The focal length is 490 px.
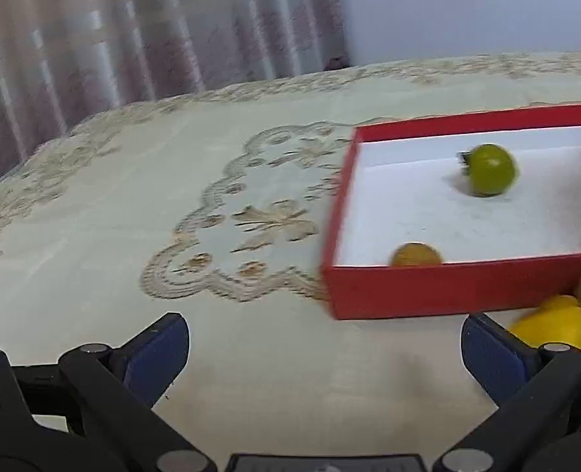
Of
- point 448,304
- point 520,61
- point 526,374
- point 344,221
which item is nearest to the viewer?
point 526,374

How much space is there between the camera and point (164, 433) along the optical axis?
0.071m

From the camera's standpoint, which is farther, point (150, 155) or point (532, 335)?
point (150, 155)

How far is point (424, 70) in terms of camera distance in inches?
23.72

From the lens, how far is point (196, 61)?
3.431 ft

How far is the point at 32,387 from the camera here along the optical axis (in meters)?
0.084

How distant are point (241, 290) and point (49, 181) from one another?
388mm

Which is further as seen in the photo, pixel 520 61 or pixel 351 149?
pixel 520 61

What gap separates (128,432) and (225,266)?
24.7 cm

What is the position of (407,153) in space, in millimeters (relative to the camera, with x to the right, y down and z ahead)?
(93, -65, 378)

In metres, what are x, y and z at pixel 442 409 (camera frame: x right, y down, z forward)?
(0.062, 0.073, 0.186)

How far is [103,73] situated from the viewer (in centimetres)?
90.3

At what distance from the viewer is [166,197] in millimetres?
431

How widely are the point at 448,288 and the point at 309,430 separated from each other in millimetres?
91

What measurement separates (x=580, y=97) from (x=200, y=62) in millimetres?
846

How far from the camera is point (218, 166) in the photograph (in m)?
0.467

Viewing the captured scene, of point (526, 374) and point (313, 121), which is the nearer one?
point (526, 374)

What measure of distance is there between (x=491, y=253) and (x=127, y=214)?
30.4cm

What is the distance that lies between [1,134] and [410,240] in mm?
795

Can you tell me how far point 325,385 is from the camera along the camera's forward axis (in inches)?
8.40

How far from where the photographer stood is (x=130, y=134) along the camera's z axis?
632 millimetres

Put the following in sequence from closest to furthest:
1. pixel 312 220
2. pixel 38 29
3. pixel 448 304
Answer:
pixel 448 304, pixel 312 220, pixel 38 29

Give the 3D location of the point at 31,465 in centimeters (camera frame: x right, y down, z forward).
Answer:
(-3.8, 3.4, 5.8)
